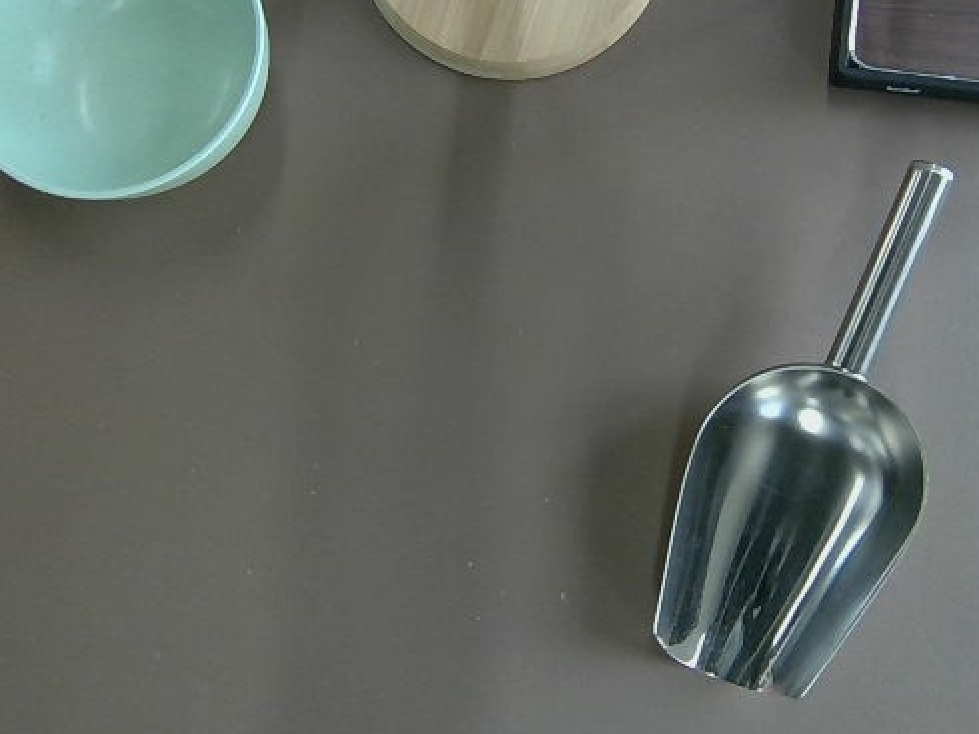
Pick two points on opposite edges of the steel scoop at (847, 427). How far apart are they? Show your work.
Actual size ~ 8.3 cm
Endpoints: (728, 392), (921, 450)
Apparent size = sqrt((921 - 728)**2 + (450 - 392)**2) = 202 px
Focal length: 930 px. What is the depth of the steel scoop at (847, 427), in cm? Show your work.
Distance from the camera = focal length * actual size / apparent size = 930 * 8.3 / 202 = 38.2 cm
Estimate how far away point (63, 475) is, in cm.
42.0
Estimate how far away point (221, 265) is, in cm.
43.3
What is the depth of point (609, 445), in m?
0.42
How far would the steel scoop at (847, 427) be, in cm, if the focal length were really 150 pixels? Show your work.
Distance from the camera = focal length * actual size / apparent size = 150 * 8.3 / 202 = 6.2 cm
